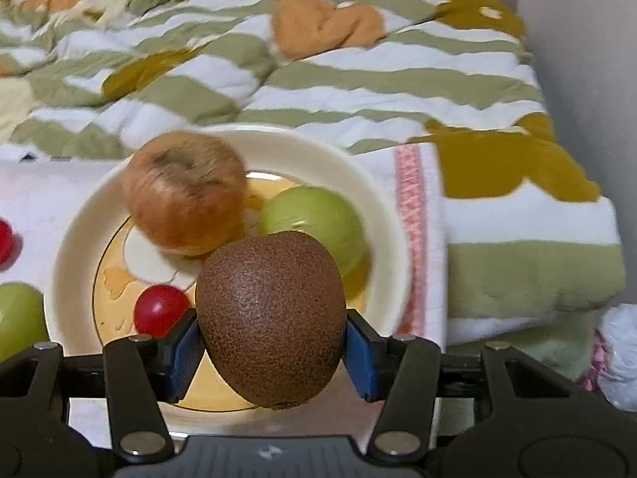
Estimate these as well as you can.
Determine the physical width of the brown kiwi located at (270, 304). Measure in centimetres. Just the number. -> 4.3
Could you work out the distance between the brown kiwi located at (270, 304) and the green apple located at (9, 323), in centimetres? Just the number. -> 16.3
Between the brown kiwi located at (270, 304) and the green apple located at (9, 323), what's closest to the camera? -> brown kiwi
